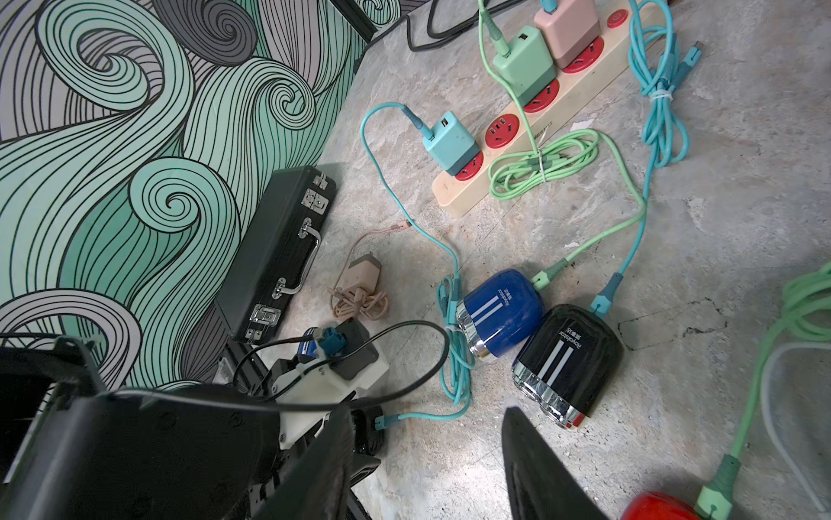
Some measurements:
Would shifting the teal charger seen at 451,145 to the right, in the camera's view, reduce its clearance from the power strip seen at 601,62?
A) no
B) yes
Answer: B) yes
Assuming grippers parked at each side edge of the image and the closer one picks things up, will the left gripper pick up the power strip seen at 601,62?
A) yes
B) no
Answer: B) no
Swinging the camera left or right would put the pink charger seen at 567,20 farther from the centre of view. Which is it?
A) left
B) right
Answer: A) left
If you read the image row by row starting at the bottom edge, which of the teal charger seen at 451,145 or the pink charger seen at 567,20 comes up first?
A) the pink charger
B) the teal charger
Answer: B) the teal charger
